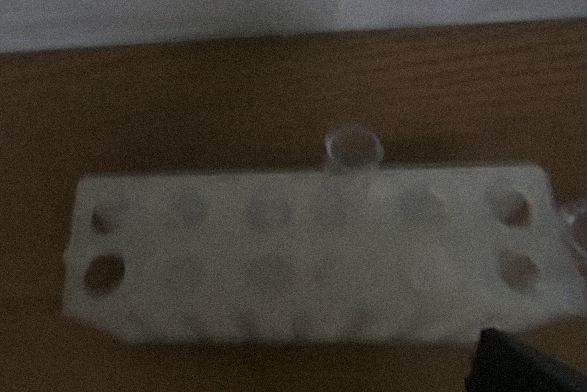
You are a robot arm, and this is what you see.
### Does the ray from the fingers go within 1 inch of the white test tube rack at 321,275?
no

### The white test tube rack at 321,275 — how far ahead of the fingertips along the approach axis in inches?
3.2

